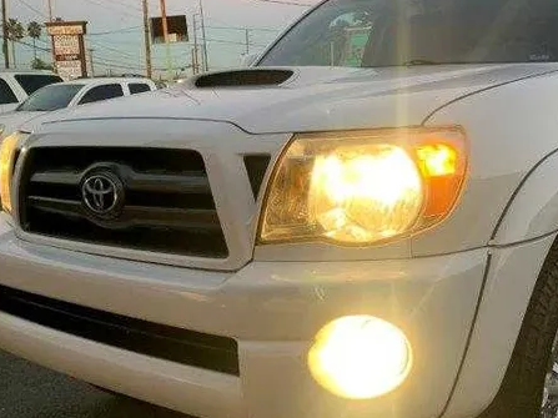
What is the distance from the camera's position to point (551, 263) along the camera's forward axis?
202 cm

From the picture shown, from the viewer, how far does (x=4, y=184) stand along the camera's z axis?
8.96 feet

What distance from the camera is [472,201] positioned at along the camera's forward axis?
177 centimetres

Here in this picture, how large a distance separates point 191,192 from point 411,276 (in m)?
0.59

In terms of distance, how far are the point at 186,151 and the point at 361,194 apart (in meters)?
0.46

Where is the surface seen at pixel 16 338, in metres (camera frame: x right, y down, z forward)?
(-0.79, 0.39, 2.38)

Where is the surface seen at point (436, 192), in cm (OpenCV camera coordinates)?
(37, -4, 177)

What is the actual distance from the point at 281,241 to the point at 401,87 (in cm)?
63

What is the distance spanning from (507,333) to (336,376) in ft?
1.42

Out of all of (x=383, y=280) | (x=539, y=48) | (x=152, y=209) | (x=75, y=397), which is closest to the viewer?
(x=383, y=280)

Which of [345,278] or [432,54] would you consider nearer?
[345,278]

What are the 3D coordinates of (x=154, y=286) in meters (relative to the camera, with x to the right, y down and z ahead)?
(-0.31, 0.19, 1.92)

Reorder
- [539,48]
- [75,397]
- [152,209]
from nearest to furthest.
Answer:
[152,209], [539,48], [75,397]

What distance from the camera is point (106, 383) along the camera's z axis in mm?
2116

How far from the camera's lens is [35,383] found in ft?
11.5

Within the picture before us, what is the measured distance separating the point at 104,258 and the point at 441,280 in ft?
3.08

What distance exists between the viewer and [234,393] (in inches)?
71.1

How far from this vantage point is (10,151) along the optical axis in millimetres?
2623

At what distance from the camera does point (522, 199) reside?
1862 millimetres

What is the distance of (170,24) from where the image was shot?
38.4 metres

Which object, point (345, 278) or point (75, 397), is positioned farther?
point (75, 397)

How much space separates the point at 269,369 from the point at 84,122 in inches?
38.6

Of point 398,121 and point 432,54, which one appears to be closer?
point 398,121
